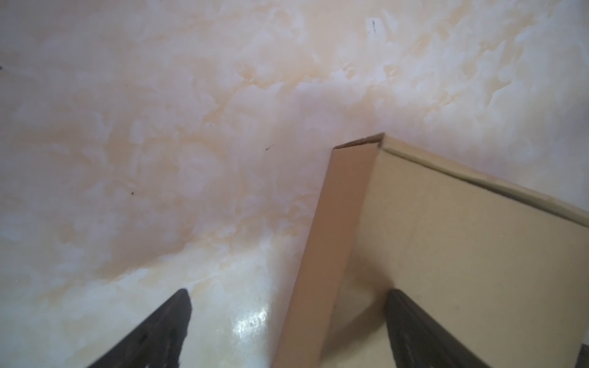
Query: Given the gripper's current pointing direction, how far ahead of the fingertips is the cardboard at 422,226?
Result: 1.2 centimetres
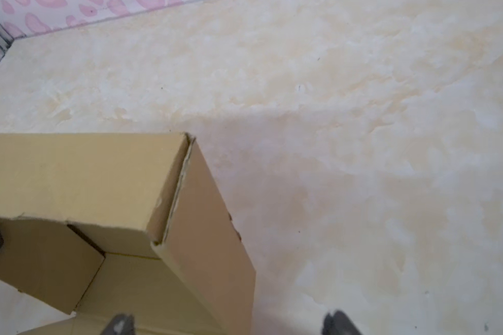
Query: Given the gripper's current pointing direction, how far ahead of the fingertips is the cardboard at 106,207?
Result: 5.4 centimetres
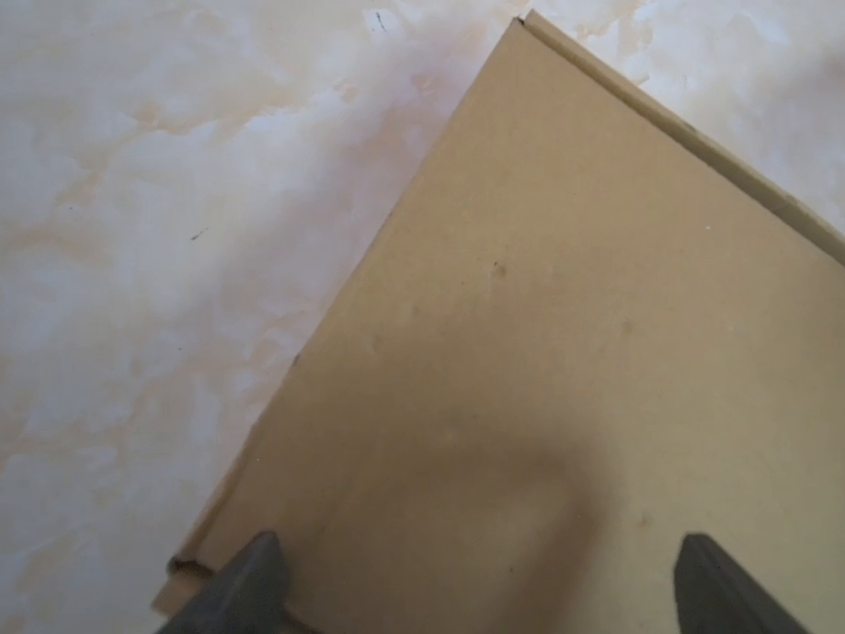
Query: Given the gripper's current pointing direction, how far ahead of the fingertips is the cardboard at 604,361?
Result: 3.9 centimetres
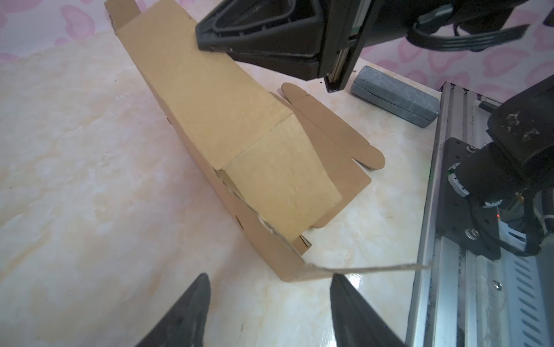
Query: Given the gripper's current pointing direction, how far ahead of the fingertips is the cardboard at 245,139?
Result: 3.3 centimetres
